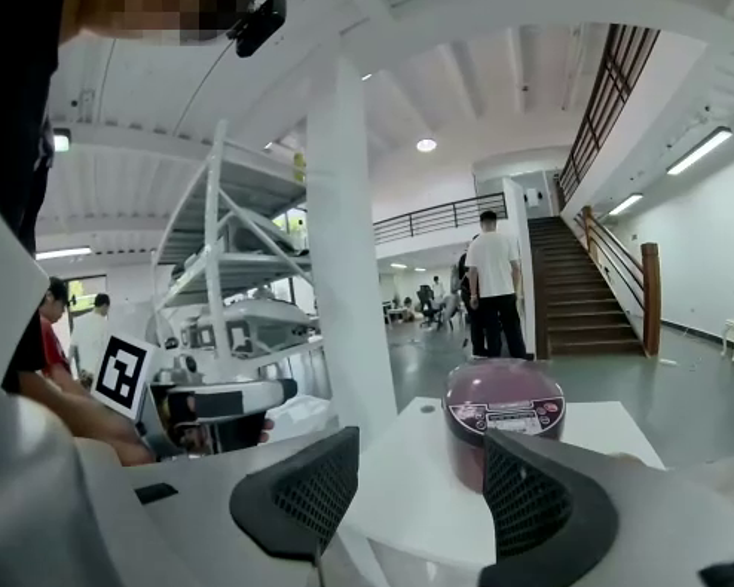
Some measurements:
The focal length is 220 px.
Quick one: the rice cooker at column 504, row 401 or the surface at column 391, row 397, which is farther out from the camera? surface at column 391, row 397
Let me know the depth of the surface at column 465, row 241. (Unit: feet) Digits only. 20.2
Relative to the camera, is the surface at column 489, row 124 nearer than the surface at column 317, row 189? (yes/no) No.
